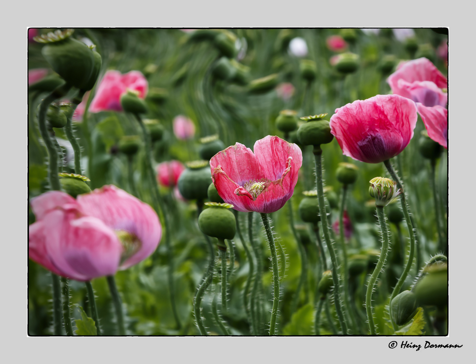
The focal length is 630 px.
Q: To pick up the unripe poppy capsule at pixel (218, 221), how wide is it across (cm)?
A: Approximately 3.7 cm.
Q: Any idea how far the unripe poppy capsule at pixel (218, 221) is from the curved stem at pixel (164, 216) (cm)?
A: Approximately 20.1 cm.
